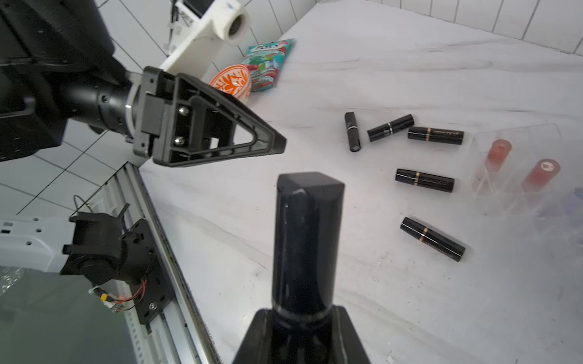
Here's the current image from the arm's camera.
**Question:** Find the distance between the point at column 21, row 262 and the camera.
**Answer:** Approximately 33.9 cm.

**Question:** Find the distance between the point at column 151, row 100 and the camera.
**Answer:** Approximately 20.3 cm.

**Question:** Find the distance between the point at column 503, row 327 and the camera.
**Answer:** Approximately 27.6 cm.

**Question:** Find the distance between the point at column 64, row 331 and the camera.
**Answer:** Approximately 51.0 cm.

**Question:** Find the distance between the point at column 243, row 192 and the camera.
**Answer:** Approximately 49.5 cm.

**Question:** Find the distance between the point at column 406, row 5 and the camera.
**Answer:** Approximately 56.7 cm.

